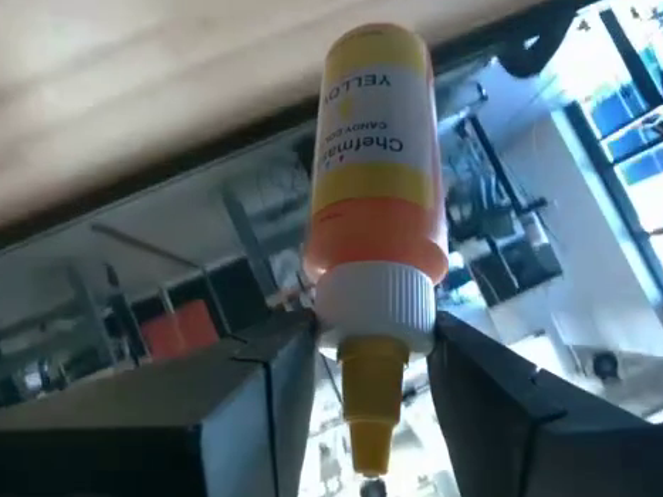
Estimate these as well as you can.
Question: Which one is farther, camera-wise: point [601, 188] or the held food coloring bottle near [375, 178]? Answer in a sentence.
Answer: Of point [601, 188] and the held food coloring bottle near [375, 178], the more remote from the camera is point [601, 188].

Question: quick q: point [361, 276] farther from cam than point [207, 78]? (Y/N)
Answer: N.

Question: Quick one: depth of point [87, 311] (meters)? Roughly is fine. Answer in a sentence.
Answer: From where the picture was taken, point [87, 311] is about 3.1 m away.

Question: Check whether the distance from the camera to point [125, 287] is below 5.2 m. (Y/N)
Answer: Y.

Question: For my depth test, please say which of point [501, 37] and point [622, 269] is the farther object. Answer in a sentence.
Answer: Comparing how far point [501, 37] and point [622, 269] are from the camera, the farther is point [622, 269].

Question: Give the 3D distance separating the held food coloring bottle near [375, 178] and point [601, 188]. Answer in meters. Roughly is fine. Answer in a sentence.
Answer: Between the held food coloring bottle near [375, 178] and point [601, 188], the distance is 4.0 m.

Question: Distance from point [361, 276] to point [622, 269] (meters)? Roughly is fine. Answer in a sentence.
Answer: A string stretched from point [622, 269] to point [361, 276] would measure 4.0 m.

